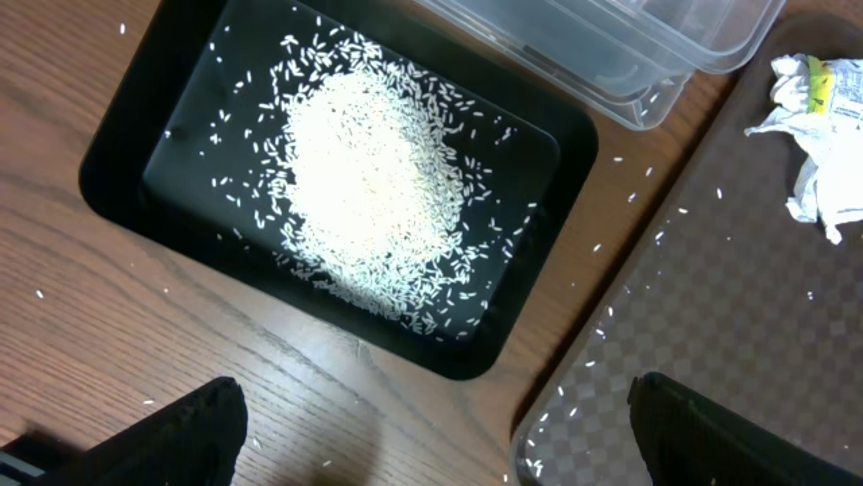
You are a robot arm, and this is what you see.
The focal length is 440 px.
1. To centre the white tissue at <828, 135> in a zoomed-in view, which direction should the view window pan, left or right?
right
2. In photo terms, if a rope tied to the black tray at <144, 170> is pulled leftwards, does the black tray at <144, 170> move toward the centre or away from the centre?
away from the centre
